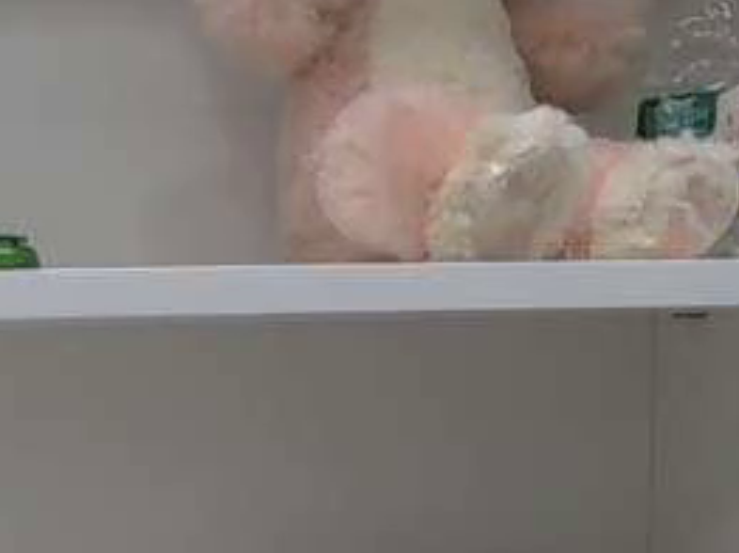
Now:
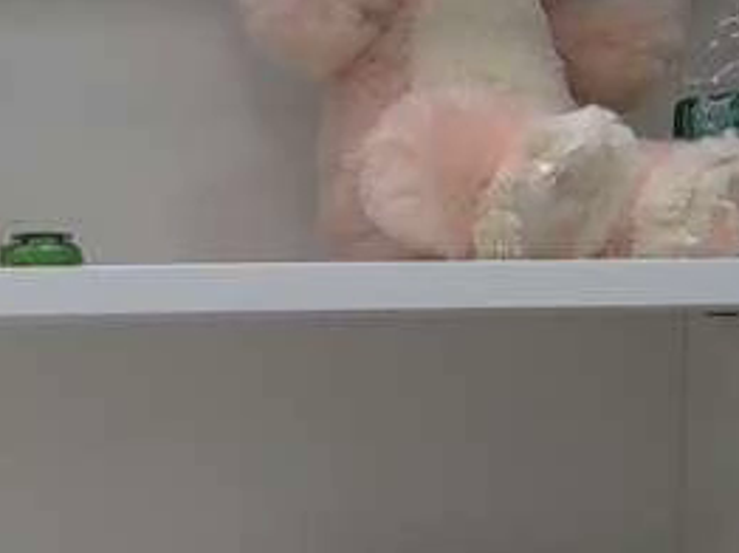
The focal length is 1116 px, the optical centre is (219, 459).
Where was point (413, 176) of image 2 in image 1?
[368, 177]
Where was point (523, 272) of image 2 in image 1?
[482, 273]
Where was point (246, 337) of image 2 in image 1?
[212, 339]
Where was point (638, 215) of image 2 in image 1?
[595, 217]
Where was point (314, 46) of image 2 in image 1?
[271, 47]
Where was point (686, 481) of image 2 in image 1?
[655, 482]
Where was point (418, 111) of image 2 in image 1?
[373, 112]
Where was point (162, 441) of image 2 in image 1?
[127, 444]
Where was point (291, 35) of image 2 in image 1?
[248, 35]
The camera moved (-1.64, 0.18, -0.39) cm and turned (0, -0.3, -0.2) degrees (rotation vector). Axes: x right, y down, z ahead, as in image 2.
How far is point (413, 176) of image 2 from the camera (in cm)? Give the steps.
In image 1: (368, 177)
Lens distortion: small
Without the rotation = (368, 177) rotated by (0, 0.3, 0.2) degrees = (375, 177)
Shift in x = 375 - 413 = -38 px
Pixels from centre = 375 - 219 = 156 px
Depth = (focal length · move right - pixels from centre · move ahead) / shift = (1116 · (-1.64) - 156 · (-0.39)) / (-38) = (-1830.24 - (-60.84)) / (-38) = -1769.4 / (-38) = 46.6 cm
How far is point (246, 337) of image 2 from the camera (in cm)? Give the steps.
In image 1: (212, 339)
Lens distortion: small
Without the rotation = (212, 339) rotated by (0, 0.3, 0.2) degrees = (218, 339)
Shift in x = 218 - 246 = -28 px
Pixels from centre = 218 - 219 = -1 px
Depth = (focal length · move right - pixels from centre · move ahead) / shift = (1116 · (-1.64) - (-1) · (-0.39)) / (-28) = (-1830.24 - 0.39) / (-28) = -1830.63 / (-28) = 65.4 cm
